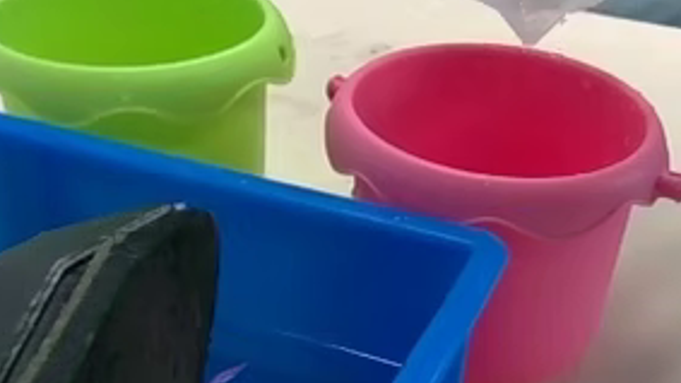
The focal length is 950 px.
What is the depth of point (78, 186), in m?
0.309
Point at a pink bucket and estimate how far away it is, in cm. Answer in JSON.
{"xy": [528, 145], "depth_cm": 37.5}
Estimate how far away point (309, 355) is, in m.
0.313
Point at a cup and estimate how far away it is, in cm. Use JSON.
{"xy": [186, 85], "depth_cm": 32.6}
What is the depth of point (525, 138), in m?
0.374
